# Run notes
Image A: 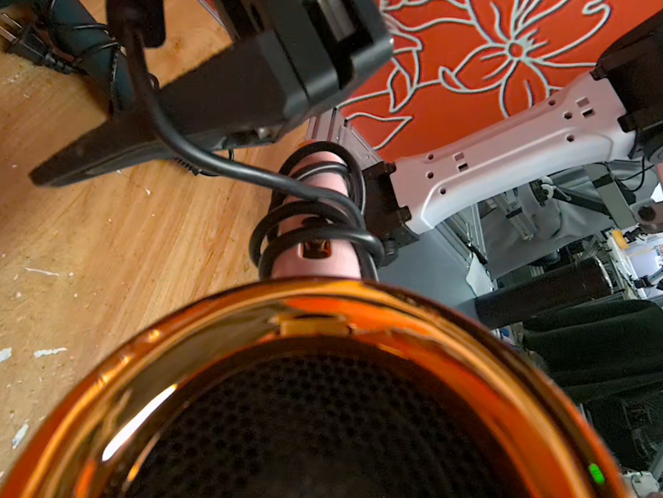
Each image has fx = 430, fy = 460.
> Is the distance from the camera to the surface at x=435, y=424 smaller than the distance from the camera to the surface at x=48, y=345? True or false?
true
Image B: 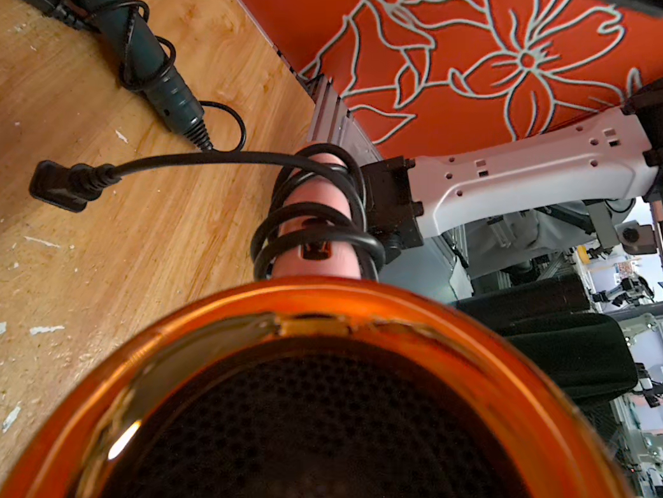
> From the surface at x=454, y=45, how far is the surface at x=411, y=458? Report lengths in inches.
25.5 inches
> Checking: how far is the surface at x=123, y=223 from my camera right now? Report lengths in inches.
12.4 inches
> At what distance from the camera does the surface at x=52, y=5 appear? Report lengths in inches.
11.6 inches
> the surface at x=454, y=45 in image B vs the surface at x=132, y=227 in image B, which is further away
the surface at x=454, y=45 in image B
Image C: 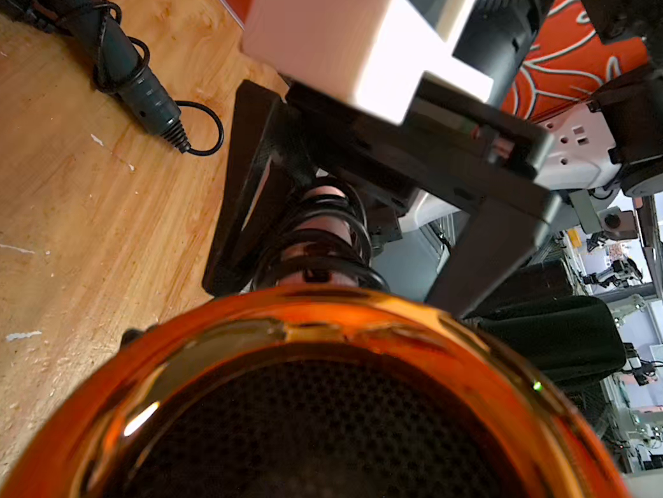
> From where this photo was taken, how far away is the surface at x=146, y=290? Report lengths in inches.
13.3 inches
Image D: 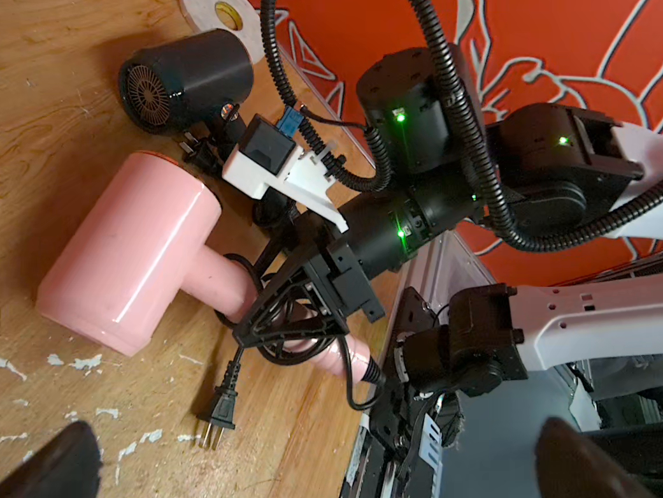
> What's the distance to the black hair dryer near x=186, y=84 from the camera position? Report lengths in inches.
13.7 inches
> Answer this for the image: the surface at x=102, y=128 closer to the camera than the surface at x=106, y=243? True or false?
false
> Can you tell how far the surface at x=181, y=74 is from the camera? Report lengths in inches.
13.6 inches
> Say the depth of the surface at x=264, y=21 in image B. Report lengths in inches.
24.6 inches
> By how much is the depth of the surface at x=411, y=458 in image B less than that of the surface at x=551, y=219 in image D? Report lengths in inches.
7.9 inches
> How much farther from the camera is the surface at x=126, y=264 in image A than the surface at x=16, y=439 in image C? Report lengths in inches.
4.3 inches
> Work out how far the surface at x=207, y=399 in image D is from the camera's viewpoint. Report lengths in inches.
13.6 inches
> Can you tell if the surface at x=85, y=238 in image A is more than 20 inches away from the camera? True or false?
false
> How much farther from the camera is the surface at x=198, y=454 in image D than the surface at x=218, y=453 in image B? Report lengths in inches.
10.0 inches
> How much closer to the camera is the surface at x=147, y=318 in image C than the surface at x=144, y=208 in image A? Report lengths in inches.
2.1 inches
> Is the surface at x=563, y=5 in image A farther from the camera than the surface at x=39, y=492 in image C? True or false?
true
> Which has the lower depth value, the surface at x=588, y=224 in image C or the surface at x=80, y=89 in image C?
the surface at x=80, y=89 in image C
